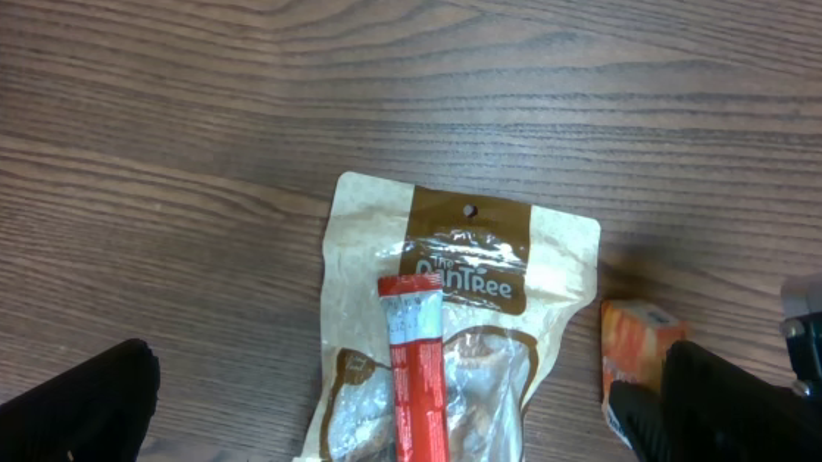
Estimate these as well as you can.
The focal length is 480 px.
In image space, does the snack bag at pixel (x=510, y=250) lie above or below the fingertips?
above
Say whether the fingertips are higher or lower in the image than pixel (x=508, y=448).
higher
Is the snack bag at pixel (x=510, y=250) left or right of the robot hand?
right
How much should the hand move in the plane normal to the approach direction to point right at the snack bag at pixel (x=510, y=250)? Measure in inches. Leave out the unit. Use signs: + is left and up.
[-2.4, -2.8]
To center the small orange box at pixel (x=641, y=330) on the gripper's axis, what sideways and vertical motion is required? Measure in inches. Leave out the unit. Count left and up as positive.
[-4.8, -3.7]
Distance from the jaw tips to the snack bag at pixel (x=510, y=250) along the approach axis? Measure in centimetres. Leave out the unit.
15.5
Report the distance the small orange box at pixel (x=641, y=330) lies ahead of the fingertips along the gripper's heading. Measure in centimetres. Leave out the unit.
11.6
